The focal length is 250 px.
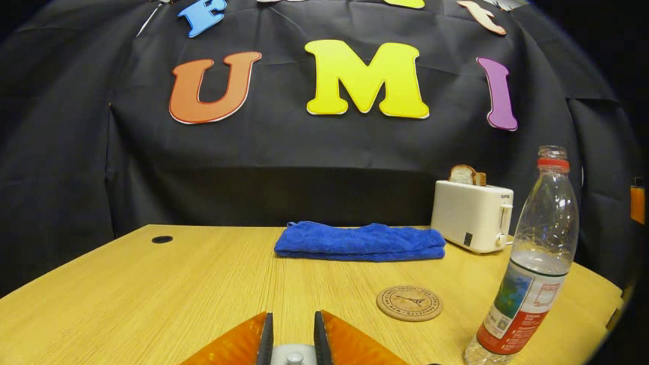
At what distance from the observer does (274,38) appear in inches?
25.78

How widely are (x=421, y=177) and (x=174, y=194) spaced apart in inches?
27.98

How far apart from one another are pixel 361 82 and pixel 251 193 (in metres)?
0.47

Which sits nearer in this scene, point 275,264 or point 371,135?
point 275,264

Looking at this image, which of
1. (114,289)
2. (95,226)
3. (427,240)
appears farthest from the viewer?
(95,226)

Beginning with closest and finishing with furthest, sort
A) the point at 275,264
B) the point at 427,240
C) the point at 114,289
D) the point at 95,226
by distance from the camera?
the point at 114,289, the point at 275,264, the point at 427,240, the point at 95,226

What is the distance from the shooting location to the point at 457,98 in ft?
2.05

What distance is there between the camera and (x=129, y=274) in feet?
0.87

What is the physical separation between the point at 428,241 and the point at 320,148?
14.46 inches

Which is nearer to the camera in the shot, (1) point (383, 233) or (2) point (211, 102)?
(1) point (383, 233)

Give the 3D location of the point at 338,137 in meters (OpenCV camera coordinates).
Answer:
(0.038, -0.136, 0.626)

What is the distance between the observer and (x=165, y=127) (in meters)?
0.61

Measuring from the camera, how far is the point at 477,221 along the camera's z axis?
16.92 inches

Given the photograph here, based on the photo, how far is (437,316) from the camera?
22.5 cm

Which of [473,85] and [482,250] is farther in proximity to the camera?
[473,85]

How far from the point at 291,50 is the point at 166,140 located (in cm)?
49.4

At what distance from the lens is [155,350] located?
127 millimetres

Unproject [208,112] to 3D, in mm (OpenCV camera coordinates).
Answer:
(-331, -248, 626)

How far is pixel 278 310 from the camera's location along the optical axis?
0.24 meters

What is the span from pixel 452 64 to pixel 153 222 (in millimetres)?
1151

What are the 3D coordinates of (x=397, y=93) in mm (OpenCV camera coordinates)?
(214, -294, 629)

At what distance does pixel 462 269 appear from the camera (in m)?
0.36

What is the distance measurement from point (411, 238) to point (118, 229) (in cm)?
89.0
